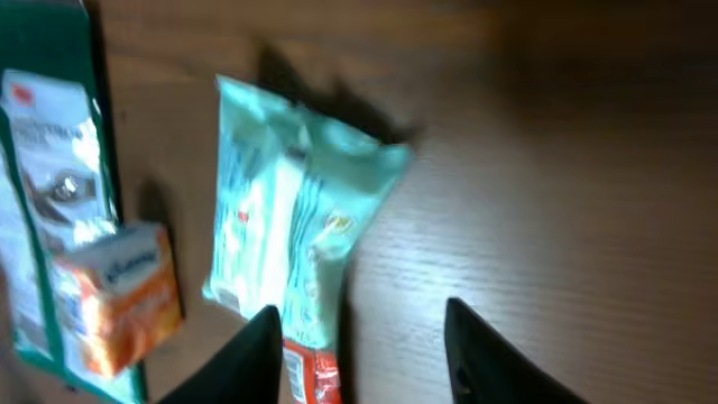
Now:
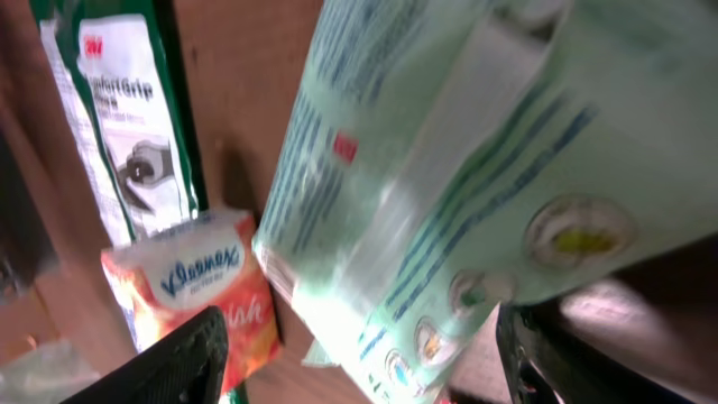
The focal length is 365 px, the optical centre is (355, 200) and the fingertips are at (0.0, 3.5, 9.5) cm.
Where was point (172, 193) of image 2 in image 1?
[92, 210]
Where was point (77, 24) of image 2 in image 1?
[3, 72]
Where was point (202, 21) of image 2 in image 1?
[134, 95]
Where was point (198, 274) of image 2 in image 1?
[129, 268]
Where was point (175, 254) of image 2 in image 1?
[113, 255]
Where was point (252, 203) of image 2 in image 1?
[166, 220]
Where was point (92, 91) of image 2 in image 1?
[12, 125]
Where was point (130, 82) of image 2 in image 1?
[63, 128]
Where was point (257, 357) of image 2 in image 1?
[165, 328]
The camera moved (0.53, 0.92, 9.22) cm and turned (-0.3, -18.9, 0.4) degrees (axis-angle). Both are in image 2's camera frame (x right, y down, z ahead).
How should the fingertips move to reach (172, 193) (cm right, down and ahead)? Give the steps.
Same point in image 1: (92, 210)
Lens distortion: small
Without the rotation = (92, 210) rotated by (0.3, 18.9, -0.4) degrees = (244, 208)
Parallax in x = 244 - 172 = 72 px
Pixels from centre = 244 - 355 = -111 px
Depth = (focal length * move right - pixels from centre * move ahead) / parallax = (365 * 0.53 - (-111) * 9.22) / 72 = (193.45 - (-1023.42)) / 72 = 1216.87 / 72 = 16.9 cm
Right of the camera = (x - centre x) * depth / focal length = (172 - 355) * 16.9 / 365 = -8.5 cm
Down from the camera = (y - centre y) * depth / focal length = (193 - 200) * 16.9 / 365 = -0.3 cm
Offset = (right, down, depth) - fingertips = (-8.5, -0.3, 16.9) - (0.0, 3.5, 9.5) = (-8.5, -3.8, 7.4) cm
Would the fingertips close on that exact spot? no
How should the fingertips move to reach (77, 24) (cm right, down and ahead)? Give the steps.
Same point in image 1: (3, 72)
Lens distortion: small
Without the rotation = (3, 72) rotated by (0.3, 18.9, -0.4) degrees = (183, 98)
Parallax in x = 183 - 77 = 106 px
Pixels from centre = 183 - 355 = -172 px
Depth = (focal length * move right - pixels from centre * move ahead) / parallax = (365 * 0.53 - (-172) * 9.22) / 106 = (193.45 - (-1585.84)) / 106 = 1779.29 / 106 = 16.8 cm
Right of the camera = (x - centre x) * depth / focal length = (77 - 355) * 16.8 / 365 = -12.8 cm
Down from the camera = (y - centre y) * depth / focal length = (24 - 200) * 16.8 / 365 = -8.1 cm
Offset = (right, down, depth) - fingertips = (-12.8, -8.1, 16.8) - (0.0, 3.5, 9.5) = (-12.8, -11.6, 7.3) cm
Would the fingertips close on that exact spot? no
